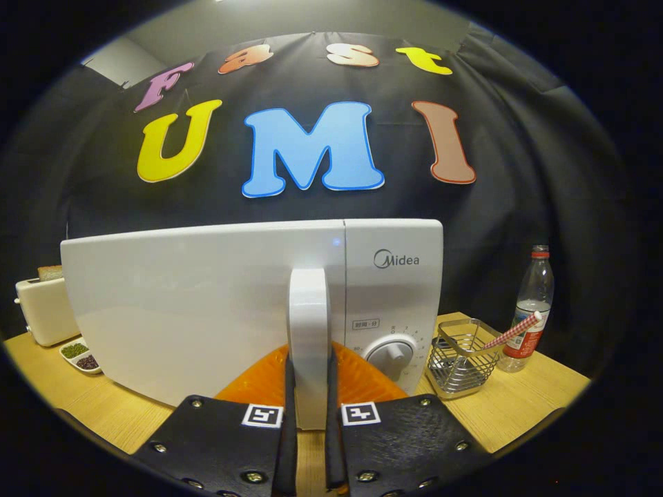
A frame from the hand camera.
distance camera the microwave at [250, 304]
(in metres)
About 0.132 m
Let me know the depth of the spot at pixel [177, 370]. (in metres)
About 0.130 m
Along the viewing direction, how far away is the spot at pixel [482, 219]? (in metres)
About 0.481 m
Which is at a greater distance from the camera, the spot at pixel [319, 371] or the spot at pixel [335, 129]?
The spot at pixel [335, 129]
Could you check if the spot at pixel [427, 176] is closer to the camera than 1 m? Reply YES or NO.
YES
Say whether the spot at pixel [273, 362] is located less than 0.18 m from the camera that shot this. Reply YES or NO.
YES
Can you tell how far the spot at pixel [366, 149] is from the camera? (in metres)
About 0.481 m
